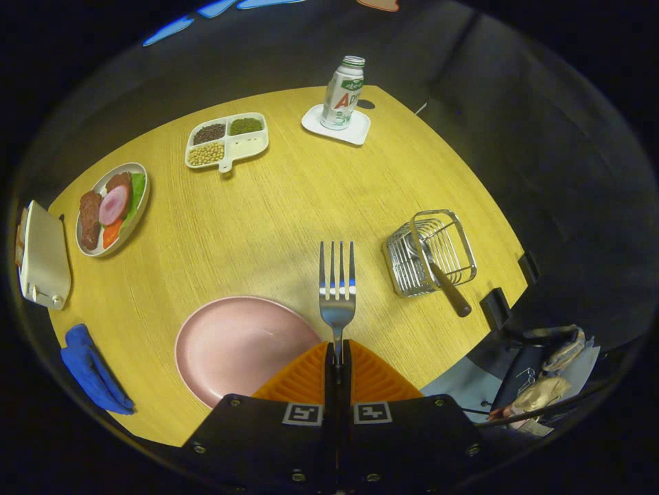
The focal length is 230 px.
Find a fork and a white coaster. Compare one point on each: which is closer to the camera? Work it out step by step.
Fork: pixel (337, 304), depth ≈ 15.0 cm
White coaster: pixel (352, 135), depth ≈ 40.6 cm
Compare the depths: 15.0 < 40.6
Closer to the camera: fork
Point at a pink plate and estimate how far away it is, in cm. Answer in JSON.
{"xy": [245, 335], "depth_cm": 24.6}
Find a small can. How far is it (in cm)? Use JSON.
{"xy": [331, 114], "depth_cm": 35.5}
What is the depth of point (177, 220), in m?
0.28
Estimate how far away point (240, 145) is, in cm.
33.6
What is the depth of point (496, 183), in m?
0.66
